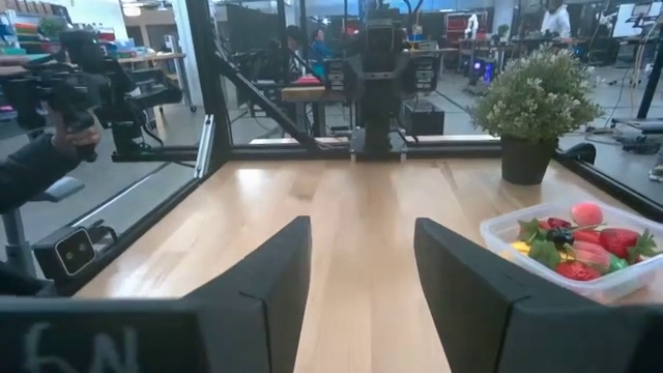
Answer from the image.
1. Pixel (x=374, y=143) and pixel (x=297, y=223): which is further from the camera? Answer in JSON.
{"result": "pixel (x=374, y=143)"}
2. Which is closer: pixel (x=636, y=113), pixel (x=553, y=286)? Answer in JSON.
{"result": "pixel (x=553, y=286)"}
3. So how far is pixel (x=297, y=223) from pixel (x=553, y=286), in cm? Roughly is fine. Answer in JSON.
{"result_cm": 6}
4. Not the pixel distance, the real one: how far is pixel (x=612, y=59) from pixel (x=406, y=226), in cm? Roughly is fine. Answer in JSON.
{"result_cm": 518}
5. Camera distance of pixel (x=556, y=120), in cm? Roughly is fine. Answer in JSON.
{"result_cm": 49}
6. Farther one, pixel (x=612, y=59) or pixel (x=406, y=226)? Answer in JSON.
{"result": "pixel (x=612, y=59)"}
